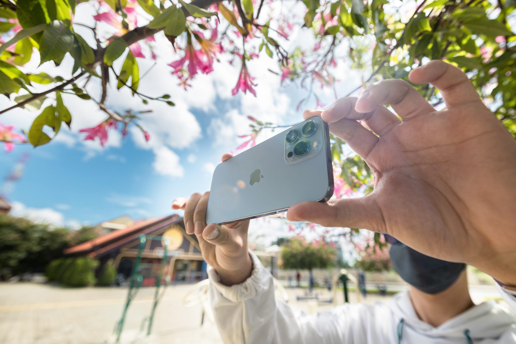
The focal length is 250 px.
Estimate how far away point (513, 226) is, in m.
0.195
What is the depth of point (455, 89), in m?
0.200
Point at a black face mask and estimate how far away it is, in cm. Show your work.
Pixel: (423, 268)
Edge pixels: (389, 252), (454, 282)
Span in pixels = sqrt((454 - 389)^2 + (282 - 252)^2) = 72 px
Actual span ≈ 11.6 cm
Distance = focal length * actual span / span in pixels = 250 * 11.6 / 72 = 40.3 cm
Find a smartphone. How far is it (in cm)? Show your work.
Pixel: (274, 175)
Edge pixels: (207, 211), (329, 146)
Span in pixels = sqrt((329 - 207)^2 + (211 - 146)^2) = 138 px
Actual span ≈ 13.3 cm
Distance = focal length * actual span / span in pixels = 250 * 13.3 / 138 = 24.1 cm
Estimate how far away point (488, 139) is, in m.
0.195
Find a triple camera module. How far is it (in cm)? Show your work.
Pixel: (302, 141)
Edge pixels: (287, 161), (317, 122)
Span in pixels = sqrt((317 - 287)^2 + (161 - 122)^2) = 49 px
Actual span ≈ 4.5 cm
Distance = focal length * actual span / span in pixels = 250 * 4.5 / 49 = 23.0 cm
